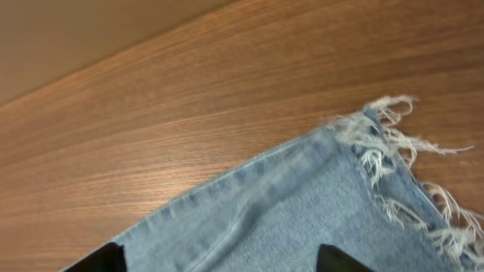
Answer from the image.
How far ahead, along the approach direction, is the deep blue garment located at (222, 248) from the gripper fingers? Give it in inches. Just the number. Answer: 3.4
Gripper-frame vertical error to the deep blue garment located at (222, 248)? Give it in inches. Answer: down 3.0
